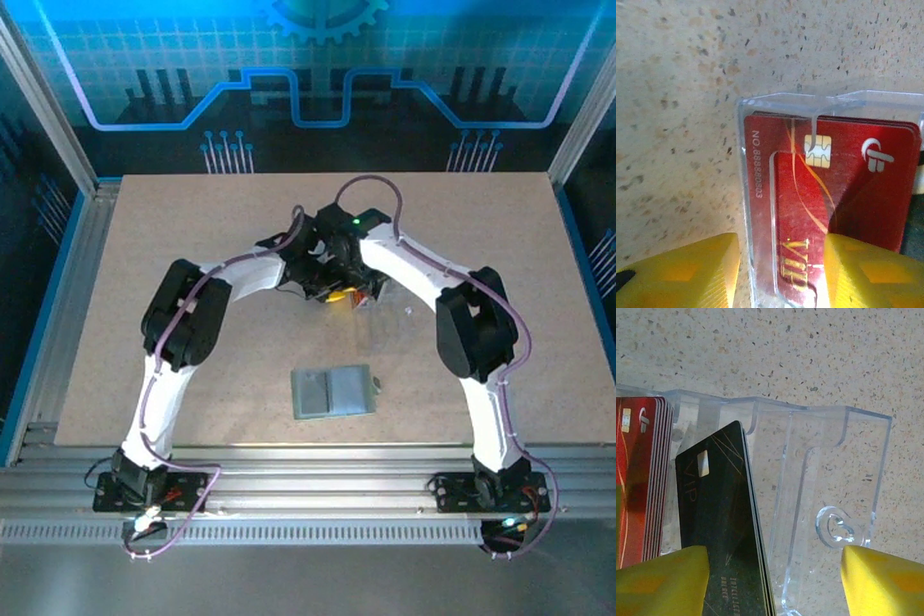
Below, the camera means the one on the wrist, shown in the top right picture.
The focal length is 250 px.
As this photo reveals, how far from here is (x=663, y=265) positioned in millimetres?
68

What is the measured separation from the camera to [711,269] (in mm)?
65

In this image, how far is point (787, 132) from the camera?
0.08m

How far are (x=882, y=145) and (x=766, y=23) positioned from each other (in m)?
0.06

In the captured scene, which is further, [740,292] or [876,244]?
[740,292]

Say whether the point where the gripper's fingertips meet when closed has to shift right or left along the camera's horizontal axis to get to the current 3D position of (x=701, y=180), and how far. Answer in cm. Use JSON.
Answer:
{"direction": "left", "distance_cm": 2.8}

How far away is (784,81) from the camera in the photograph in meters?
0.10

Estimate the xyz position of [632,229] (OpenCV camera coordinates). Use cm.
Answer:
(-4.1, 2.3, 7.6)

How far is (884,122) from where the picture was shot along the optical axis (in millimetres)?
71

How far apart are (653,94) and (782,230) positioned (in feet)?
0.22

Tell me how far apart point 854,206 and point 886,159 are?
2.0 centimetres

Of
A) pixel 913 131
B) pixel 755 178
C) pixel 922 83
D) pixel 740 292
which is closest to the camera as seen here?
pixel 913 131

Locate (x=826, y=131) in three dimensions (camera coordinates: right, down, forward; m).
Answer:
(0.018, -0.007, 0.078)

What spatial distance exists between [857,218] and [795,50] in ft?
0.23

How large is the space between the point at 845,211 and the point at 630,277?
0.07 metres

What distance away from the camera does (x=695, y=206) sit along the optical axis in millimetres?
89

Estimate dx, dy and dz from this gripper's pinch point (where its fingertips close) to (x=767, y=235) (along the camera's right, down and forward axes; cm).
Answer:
(-0.5, 0.0, 1.1)

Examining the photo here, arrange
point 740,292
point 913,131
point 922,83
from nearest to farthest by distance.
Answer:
point 913,131 → point 740,292 → point 922,83

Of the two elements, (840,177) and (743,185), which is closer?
(840,177)

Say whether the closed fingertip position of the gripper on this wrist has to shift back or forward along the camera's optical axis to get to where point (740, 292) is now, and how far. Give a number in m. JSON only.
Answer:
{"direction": "forward", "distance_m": 0.024}

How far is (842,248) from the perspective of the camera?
7.5 centimetres

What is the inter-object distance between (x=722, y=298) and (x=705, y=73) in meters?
0.07

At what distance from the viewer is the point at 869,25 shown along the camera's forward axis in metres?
0.13

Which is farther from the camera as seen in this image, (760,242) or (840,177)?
(760,242)

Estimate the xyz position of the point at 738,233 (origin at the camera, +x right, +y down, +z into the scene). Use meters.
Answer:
(-0.013, 0.034, 0.106)

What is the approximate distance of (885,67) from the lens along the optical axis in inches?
6.11

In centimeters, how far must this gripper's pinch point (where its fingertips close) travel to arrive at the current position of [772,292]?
3.7
